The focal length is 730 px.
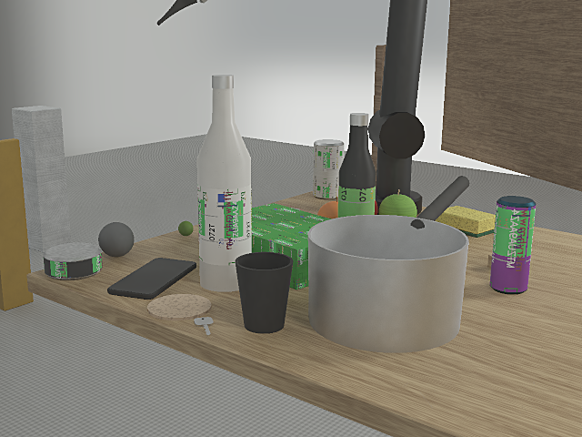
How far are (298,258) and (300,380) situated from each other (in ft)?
0.89

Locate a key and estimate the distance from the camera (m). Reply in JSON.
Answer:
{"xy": [204, 323], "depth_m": 0.932}

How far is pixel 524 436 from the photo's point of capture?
69.1cm

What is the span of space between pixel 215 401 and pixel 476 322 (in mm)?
1470

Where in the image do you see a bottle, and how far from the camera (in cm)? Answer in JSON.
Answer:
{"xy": [223, 193], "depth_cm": 101.0}

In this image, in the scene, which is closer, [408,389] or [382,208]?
[408,389]

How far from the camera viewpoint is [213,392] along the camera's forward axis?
2.33 metres

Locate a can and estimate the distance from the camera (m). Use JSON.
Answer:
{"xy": [512, 244], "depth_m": 1.025}

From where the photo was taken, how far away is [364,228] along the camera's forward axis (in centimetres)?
102.0

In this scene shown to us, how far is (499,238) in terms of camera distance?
1.03 metres

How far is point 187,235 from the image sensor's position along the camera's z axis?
1.31 metres

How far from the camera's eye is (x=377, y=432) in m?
2.11

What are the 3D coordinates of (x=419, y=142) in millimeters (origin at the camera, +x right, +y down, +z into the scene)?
(248, -146, 1415)

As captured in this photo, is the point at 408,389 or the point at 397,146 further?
the point at 397,146

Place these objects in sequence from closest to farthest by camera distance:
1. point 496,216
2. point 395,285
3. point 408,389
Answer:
point 408,389, point 395,285, point 496,216

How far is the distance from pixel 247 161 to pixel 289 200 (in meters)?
0.56

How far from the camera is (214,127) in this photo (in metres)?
1.01

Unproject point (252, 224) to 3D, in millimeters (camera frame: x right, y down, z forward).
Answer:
(-61, 9, 1165)

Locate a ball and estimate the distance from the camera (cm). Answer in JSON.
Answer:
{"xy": [115, 239], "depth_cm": 116.5}

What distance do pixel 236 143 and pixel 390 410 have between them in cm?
43.9

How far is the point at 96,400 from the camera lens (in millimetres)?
2278
